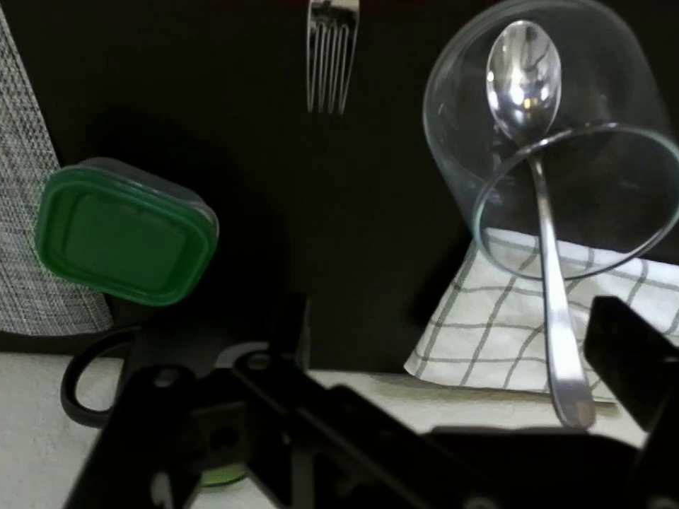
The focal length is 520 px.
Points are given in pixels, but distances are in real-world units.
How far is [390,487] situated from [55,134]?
0.283 meters

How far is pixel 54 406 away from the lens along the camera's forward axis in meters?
0.413

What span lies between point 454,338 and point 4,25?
12.59 inches

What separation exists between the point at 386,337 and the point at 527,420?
0.149 metres

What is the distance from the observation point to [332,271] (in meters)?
0.361

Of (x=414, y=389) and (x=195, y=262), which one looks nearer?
(x=195, y=262)

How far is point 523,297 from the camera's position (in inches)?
14.01

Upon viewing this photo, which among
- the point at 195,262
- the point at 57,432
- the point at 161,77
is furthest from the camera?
the point at 57,432

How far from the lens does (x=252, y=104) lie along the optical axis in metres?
0.269

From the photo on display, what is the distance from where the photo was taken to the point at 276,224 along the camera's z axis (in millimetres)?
330

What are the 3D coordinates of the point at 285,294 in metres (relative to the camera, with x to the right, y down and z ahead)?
(-0.039, 0.029, 0.381)

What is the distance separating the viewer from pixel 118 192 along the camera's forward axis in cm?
26.8

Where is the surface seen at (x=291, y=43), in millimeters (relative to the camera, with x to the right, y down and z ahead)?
(-22, -99, 245)

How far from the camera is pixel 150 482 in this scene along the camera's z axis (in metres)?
0.081

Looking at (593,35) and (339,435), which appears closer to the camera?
(339,435)

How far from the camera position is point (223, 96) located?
0.266 meters

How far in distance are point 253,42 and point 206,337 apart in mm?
185

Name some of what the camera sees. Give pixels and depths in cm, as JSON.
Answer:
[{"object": "silver spoon", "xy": [525, 84], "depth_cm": 22.6}]
